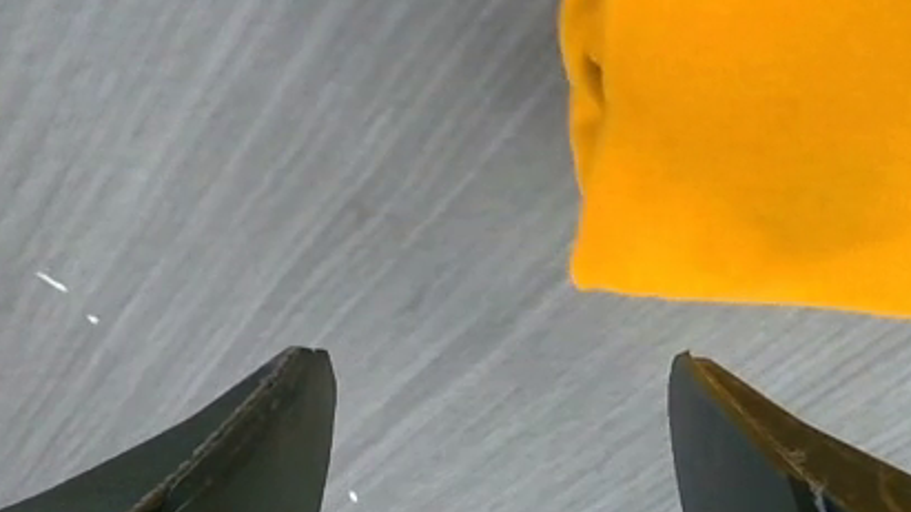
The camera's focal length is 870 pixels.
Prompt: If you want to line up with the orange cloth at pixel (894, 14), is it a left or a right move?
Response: right

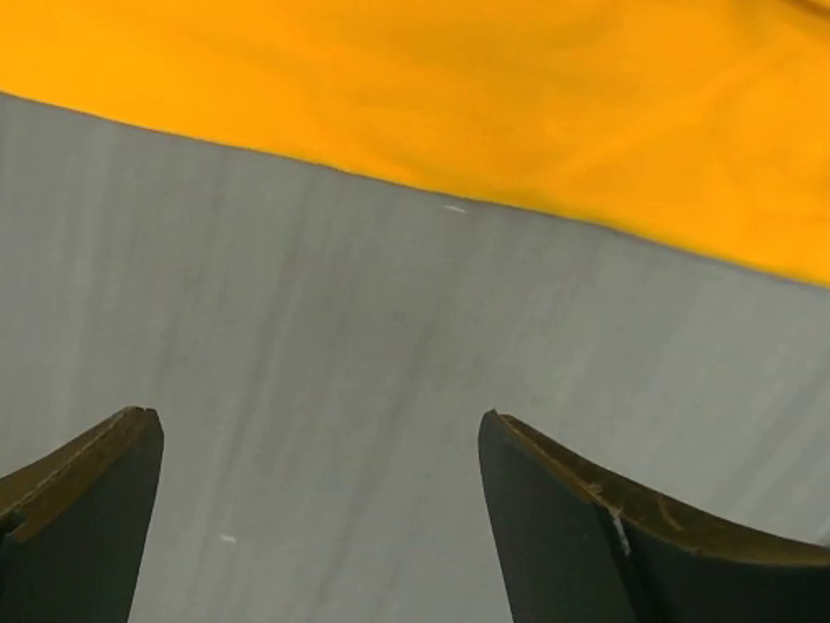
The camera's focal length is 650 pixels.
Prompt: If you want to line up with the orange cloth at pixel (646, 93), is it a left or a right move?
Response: right

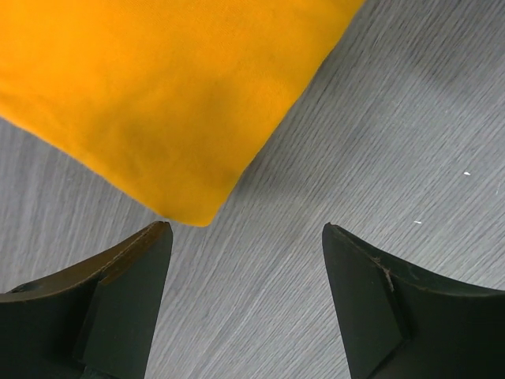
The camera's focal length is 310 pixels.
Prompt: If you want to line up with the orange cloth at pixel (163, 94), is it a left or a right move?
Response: left

